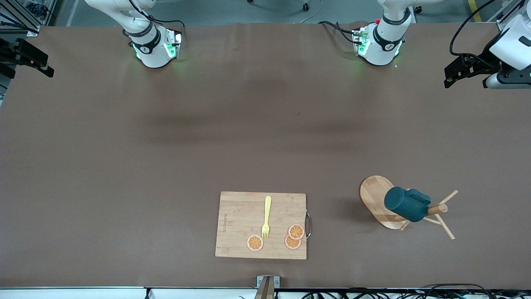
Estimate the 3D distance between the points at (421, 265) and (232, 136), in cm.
86.0
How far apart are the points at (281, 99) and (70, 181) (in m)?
0.94
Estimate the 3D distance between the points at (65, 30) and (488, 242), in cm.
206.9
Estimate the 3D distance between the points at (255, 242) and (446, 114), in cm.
97.4
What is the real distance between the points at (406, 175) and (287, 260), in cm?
57.6
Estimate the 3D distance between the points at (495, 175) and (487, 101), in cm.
34.7
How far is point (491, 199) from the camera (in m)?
1.04
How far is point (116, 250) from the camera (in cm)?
100.6
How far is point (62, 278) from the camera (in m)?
0.98
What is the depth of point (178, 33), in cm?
135.9
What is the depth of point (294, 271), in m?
0.97
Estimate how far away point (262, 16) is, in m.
2.43
